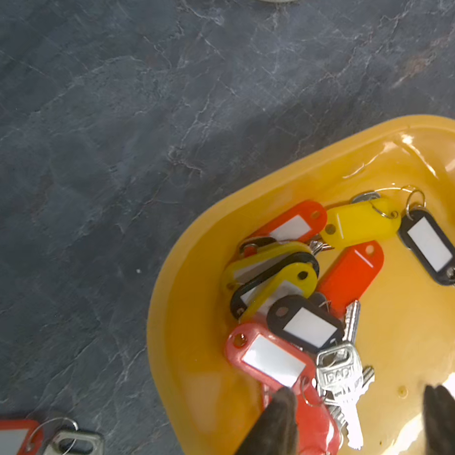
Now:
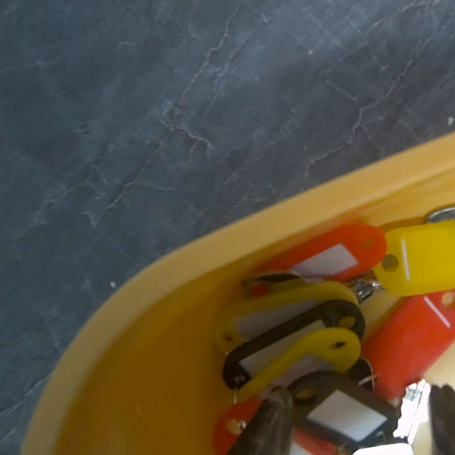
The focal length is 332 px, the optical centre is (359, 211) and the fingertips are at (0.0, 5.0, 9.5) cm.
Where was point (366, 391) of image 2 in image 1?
[323, 310]
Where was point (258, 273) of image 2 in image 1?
[248, 238]
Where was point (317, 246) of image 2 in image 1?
[283, 218]
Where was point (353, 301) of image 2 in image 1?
[310, 253]
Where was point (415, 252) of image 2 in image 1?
[345, 220]
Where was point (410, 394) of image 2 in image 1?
[349, 312]
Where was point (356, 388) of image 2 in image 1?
[316, 308]
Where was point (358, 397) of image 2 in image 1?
[317, 313]
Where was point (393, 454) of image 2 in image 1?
[344, 351]
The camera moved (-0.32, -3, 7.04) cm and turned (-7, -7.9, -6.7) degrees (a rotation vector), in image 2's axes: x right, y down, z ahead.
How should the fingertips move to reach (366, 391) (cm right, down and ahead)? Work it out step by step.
Match in image 1: (323, 310)
Lens distortion: small
Without the rotation = (323, 310) rotated by (7, 7.9, 6.7) degrees = (361, 265)
Disparity in y = 265 - 391 = -126 px
Pixels from centre = 265 - 211 = 54 px
Depth = (focal length × move down - pixels from centre × move ahead) / disparity = (332 × (-3) - 54 × 7.04) / (-126) = (-996 - 380.16) / (-126) = -1376.16 / (-126) = 10.9 cm
Right of the camera ≈ 0.2 cm
Down from the camera ≈ 5.5 cm
Offset = (right, down, depth) - fingertips = (0.2, 5.5, 10.9) - (0.0, 5.0, 9.5) = (0.2, 0.5, 1.4) cm
Between the fingers? maybe
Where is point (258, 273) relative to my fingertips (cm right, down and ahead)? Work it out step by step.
Match in image 1: (248, 238)
Lens distortion: small
Without the rotation = (248, 238) rotated by (7, 7.9, 6.7) degrees = (297, 187)
Disparity in y = 187 - 273 = -86 px
Pixels from centre = 187 - 211 = -24 px
Depth = (focal length × move down - pixels from centre × move ahead) / disparity = (332 × (-3) - (-24) × 7.04) / (-86) = (-996 - (-168.96)) / (-86) = -827.04 / (-86) = 9.6 cm
Right of the camera = (x - centre x) × depth / focal length = (258 - 359) × 9.6 / 332 = -2.9 cm
Down from the camera = (y - centre y) × depth / focal length = (273 - 211) × 9.6 / 332 = 1.8 cm
Offset = (right, down, depth) - fingertips = (-2.9, 1.8, 9.6) - (0.0, 5.0, 9.5) = (-2.9, -3.2, 0.1) cm
Between the fingers? no
